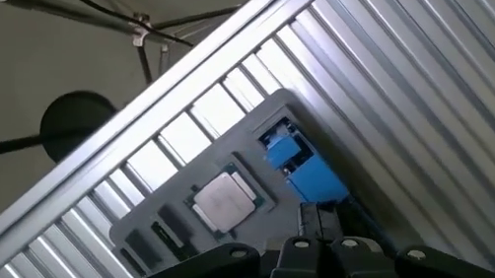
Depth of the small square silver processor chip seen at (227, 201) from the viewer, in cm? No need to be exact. Roughly 33 centimeters
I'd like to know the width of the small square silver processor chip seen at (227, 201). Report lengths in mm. Roughly 49 millimeters
